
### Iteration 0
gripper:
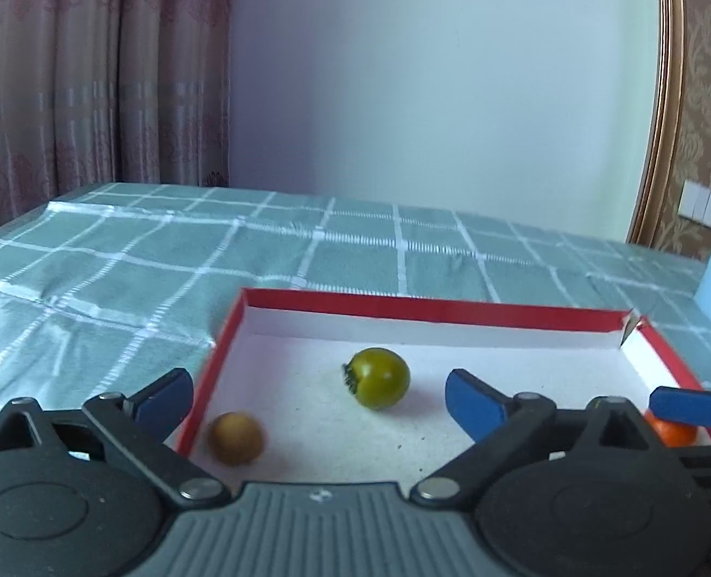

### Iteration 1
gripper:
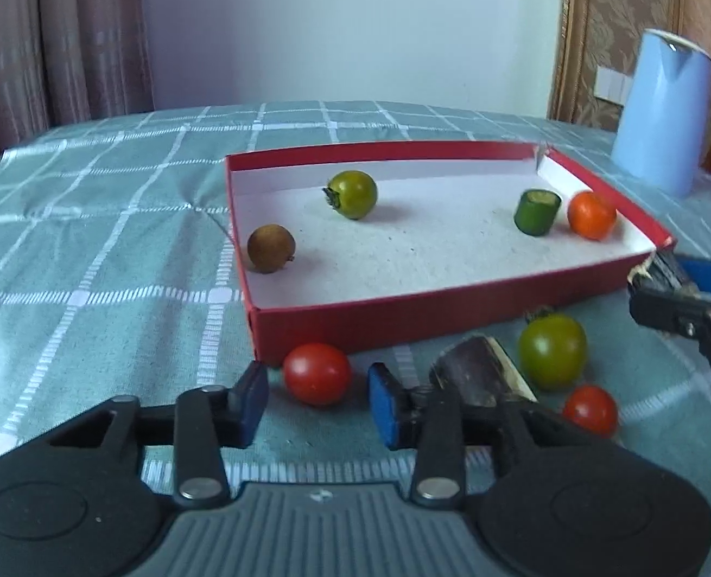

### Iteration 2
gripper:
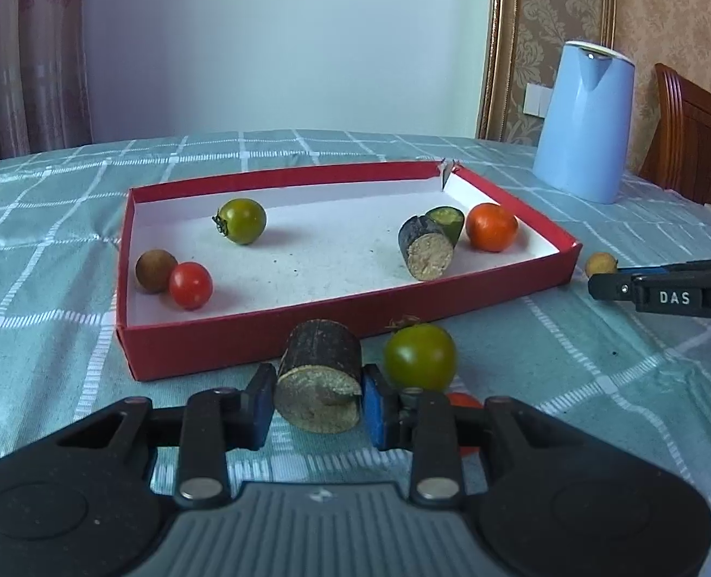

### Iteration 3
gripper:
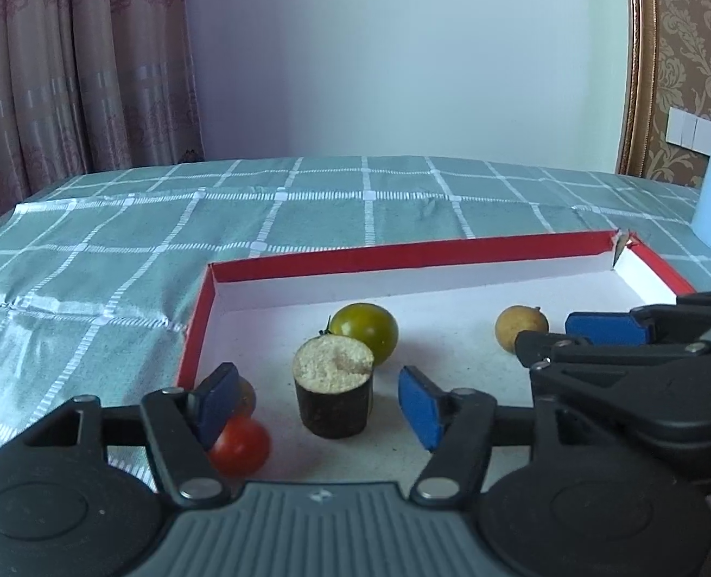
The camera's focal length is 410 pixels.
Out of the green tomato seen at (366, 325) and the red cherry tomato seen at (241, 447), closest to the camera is the red cherry tomato.
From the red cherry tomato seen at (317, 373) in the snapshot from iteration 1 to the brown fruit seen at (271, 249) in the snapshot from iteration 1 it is 91 millimetres.
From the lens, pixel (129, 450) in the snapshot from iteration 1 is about 70 millimetres away.
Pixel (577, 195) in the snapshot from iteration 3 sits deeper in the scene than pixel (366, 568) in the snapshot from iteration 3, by 409 millimetres.
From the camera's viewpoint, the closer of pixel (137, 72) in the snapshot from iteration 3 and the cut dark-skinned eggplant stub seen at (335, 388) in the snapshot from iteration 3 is the cut dark-skinned eggplant stub seen at (335, 388) in the snapshot from iteration 3.
